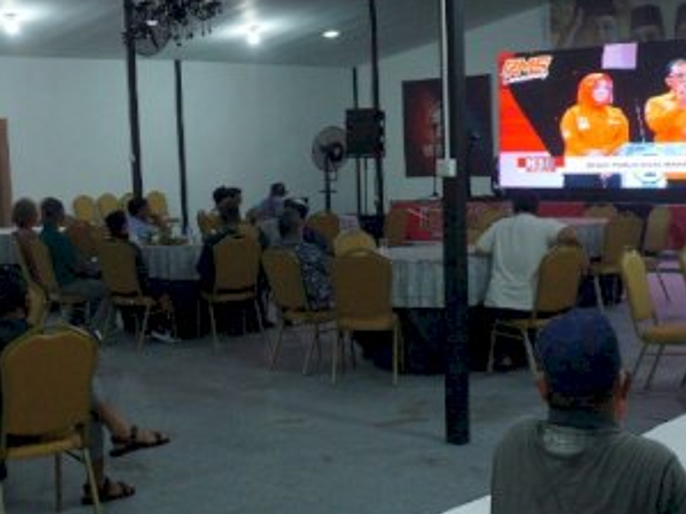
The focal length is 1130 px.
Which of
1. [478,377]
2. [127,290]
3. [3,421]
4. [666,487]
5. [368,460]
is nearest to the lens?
[666,487]

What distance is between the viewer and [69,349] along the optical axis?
13.6ft

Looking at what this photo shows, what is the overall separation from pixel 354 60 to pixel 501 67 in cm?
792

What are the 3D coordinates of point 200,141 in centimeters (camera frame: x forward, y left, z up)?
(1860, 235, 190)

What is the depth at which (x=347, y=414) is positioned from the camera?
20.5 ft

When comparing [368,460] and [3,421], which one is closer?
[3,421]

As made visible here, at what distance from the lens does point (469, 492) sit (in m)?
4.72

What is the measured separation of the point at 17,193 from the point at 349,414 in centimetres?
1138

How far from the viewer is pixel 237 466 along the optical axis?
5.21 meters

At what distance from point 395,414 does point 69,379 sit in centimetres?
244

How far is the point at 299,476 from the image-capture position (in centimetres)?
501

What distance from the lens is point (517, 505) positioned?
179cm

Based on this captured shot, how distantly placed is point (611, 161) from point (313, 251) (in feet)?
16.5

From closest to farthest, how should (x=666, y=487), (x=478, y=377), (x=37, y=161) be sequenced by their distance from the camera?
(x=666, y=487) → (x=478, y=377) → (x=37, y=161)

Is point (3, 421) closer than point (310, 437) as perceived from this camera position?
Yes

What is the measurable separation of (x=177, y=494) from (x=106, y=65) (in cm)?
1351

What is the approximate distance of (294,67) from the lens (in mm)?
20232

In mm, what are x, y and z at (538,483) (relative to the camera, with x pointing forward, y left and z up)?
(1767, -305, -355)

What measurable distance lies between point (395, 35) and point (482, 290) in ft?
39.0

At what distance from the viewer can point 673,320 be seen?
8.80 metres

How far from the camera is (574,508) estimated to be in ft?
5.66

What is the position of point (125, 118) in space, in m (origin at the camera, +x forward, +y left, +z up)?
(17.74, 3.43, 2.18)
